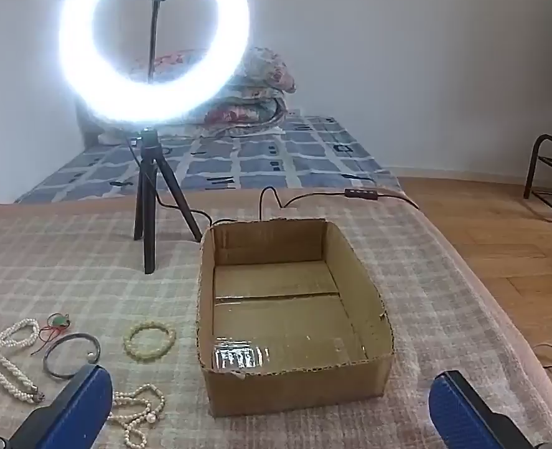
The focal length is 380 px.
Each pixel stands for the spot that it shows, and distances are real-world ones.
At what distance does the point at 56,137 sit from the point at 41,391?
3.363ft

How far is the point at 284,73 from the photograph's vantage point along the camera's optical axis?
126.9 centimetres

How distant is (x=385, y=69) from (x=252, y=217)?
1414mm

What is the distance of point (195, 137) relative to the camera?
4.396 feet

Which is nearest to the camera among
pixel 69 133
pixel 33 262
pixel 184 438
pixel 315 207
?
pixel 184 438

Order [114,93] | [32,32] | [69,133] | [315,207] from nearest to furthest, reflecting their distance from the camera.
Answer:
[114,93], [315,207], [32,32], [69,133]

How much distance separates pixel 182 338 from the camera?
0.399m

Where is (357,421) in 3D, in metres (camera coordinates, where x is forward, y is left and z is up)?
(0.300, -0.073, -0.172)

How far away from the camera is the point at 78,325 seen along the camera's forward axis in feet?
1.339

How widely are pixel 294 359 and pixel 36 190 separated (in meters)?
0.916

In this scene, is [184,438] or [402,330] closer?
[184,438]

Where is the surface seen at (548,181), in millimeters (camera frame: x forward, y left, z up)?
(1907, -1666, 299)

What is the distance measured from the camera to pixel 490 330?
0.390m

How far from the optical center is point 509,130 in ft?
6.062

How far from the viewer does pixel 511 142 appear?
187.6 cm

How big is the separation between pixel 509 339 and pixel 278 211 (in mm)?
455

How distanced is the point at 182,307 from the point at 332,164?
0.737 metres

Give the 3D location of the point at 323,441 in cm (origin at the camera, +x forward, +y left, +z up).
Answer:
(28.4, -4.2, -18.2)

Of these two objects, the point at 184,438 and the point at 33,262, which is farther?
the point at 33,262

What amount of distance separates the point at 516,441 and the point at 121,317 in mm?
440

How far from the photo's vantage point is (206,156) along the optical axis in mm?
1119

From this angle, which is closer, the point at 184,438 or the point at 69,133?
the point at 184,438

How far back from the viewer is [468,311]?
42.8 cm
